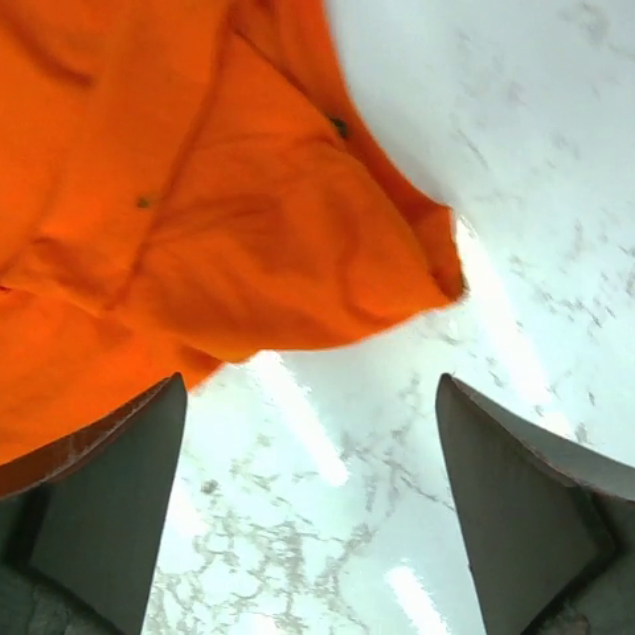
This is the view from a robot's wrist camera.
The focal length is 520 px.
What distance is the orange cloth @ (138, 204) from the camera at in centimeters?
About 25.9cm.
How far left/right must the TCP travel to sit in line with the orange cloth in centimeters?
8.7cm to the left.
